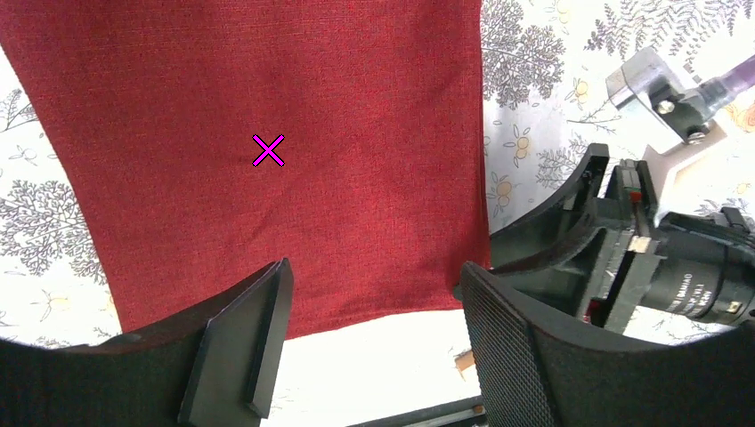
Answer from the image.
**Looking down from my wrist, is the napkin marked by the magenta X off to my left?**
Yes.

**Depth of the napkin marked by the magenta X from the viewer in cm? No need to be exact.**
24 centimeters.

